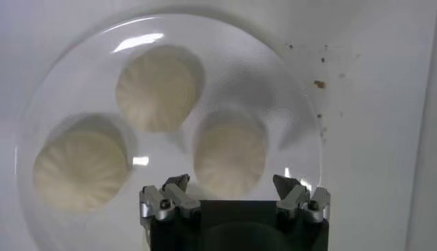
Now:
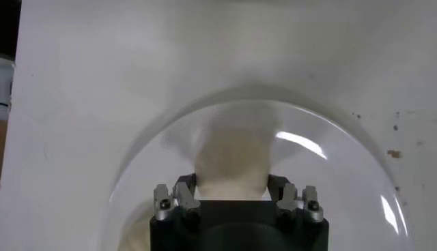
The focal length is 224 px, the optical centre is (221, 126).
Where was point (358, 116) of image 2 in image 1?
[291, 46]
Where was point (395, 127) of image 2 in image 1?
[322, 60]
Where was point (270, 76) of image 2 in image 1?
out of view
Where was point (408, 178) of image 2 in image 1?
[330, 107]
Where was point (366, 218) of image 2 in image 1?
[289, 142]
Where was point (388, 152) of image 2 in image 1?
[314, 82]
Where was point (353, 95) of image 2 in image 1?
[287, 25]
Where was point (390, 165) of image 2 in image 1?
[315, 95]
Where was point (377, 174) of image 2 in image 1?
[301, 100]
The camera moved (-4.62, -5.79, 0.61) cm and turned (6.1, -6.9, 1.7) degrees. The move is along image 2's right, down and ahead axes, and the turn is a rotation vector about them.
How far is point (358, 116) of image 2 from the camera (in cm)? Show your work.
Same point in image 1: (291, 46)
Lens distortion: small
Corrected for the turn = (291, 46) rotated by (-6.1, 6.9, -1.7) degrees = (317, 67)
Disparity in y = 67 - 116 = -49 px
Pixels from centre = 67 - 126 = -59 px
Depth = (focal length * move down - pixels from centre * move ahead) / disparity = (224 * (-5.79) - (-59) * 0.61) / (-49) = (-1296.96 - (-35.99)) / (-49) = -1260.97 / (-49) = 25.7 cm
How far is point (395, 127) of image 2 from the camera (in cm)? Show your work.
Same point in image 1: (322, 60)
Lens distortion: small
Corrected for the turn = (322, 60) rotated by (-6.1, 6.9, -1.7) degrees = (351, 78)
Disparity in y = 78 - 127 = -49 px
Pixels from centre = 78 - 126 = -48 px
Depth = (focal length * move down - pixels from centre * move ahead) / disparity = (224 * (-5.79) - (-48) * 0.61) / (-49) = (-1296.96 - (-29.28)) / (-49) = -1267.68 / (-49) = 25.9 cm
